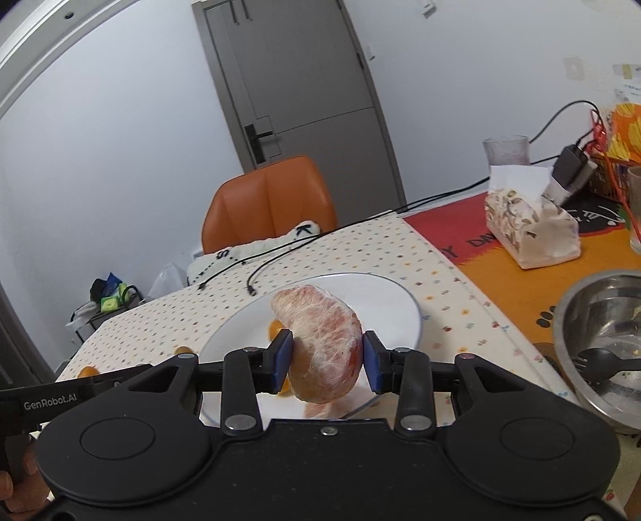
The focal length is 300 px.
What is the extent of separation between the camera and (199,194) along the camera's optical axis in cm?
163.7

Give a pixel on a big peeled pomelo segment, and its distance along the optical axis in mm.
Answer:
(323, 345), 126 mm

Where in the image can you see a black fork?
(609, 366)

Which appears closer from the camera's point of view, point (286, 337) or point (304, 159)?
point (286, 337)

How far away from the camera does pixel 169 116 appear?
4.686ft

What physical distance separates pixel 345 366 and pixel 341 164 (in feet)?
5.604

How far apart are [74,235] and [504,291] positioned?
235.6cm

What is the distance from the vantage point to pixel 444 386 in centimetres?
8.6

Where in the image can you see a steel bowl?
(601, 341)

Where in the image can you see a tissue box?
[531, 229]

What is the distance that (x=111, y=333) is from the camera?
0.482 m

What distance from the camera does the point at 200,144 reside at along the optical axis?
1.533m

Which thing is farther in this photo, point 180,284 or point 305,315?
point 180,284

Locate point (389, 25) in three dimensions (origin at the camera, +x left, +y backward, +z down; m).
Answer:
(-0.274, -1.034, -1.104)

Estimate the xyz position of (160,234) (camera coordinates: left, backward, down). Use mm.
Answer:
(1068, -1671, -190)

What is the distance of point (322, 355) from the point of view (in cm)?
12.4

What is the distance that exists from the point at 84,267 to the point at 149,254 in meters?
0.608

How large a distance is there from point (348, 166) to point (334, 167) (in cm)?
8.3

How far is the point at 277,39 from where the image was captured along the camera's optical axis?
136.2cm

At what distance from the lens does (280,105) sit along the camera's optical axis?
4.992 ft
